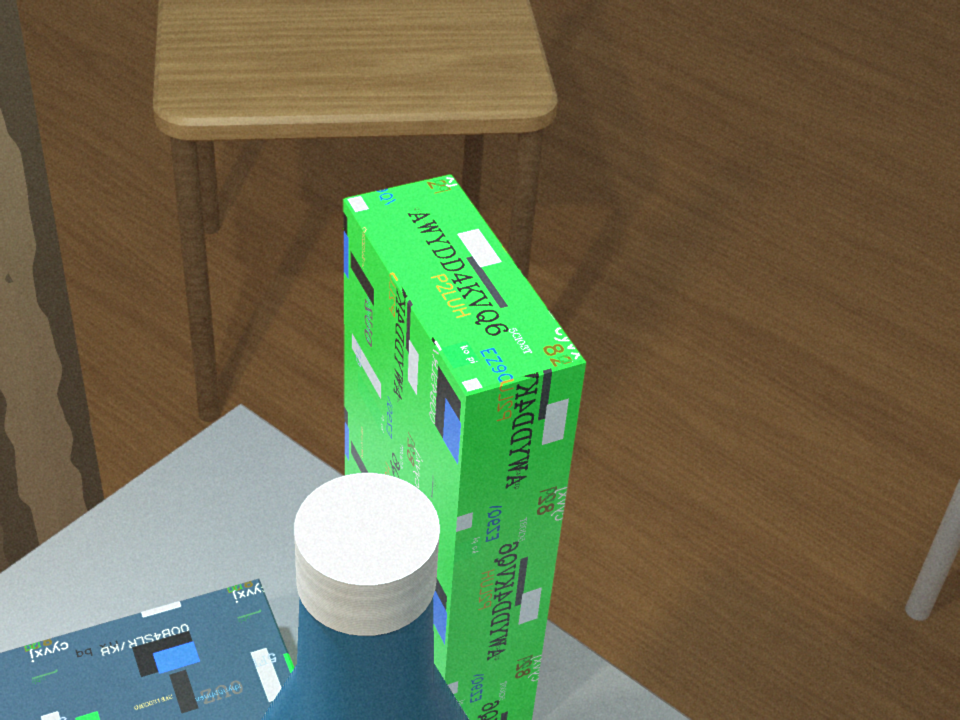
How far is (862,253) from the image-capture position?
219.0cm

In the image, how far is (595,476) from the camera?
1.83 meters

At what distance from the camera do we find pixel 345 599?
0.30 metres

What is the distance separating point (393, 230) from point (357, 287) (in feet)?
0.10

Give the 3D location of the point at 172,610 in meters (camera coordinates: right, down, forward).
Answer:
(-0.111, 0.090, 0.529)

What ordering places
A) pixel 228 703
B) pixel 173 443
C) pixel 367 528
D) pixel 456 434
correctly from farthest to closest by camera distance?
pixel 173 443 → pixel 228 703 → pixel 456 434 → pixel 367 528

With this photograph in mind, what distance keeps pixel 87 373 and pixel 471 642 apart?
151.9 cm

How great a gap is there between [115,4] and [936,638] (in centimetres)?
174.2

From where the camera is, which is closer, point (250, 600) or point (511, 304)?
point (511, 304)

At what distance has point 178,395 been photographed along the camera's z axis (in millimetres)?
1891

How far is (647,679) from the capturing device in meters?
1.62

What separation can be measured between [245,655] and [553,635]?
0.12 m

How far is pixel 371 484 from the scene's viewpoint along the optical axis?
31.2cm

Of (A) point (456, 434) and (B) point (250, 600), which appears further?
(B) point (250, 600)

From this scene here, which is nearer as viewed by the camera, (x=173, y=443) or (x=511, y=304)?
(x=511, y=304)

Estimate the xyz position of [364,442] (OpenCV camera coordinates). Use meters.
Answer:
(-0.040, 0.029, 0.507)

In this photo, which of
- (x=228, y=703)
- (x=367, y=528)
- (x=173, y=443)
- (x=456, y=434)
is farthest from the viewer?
(x=173, y=443)

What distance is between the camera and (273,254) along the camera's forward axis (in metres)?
2.11

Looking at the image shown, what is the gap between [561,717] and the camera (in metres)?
0.54

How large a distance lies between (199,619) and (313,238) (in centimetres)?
164.0

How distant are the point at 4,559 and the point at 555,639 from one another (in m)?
0.37

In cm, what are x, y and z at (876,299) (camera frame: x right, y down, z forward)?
(57.1, -8.7, 211.4)

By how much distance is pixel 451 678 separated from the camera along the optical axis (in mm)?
490
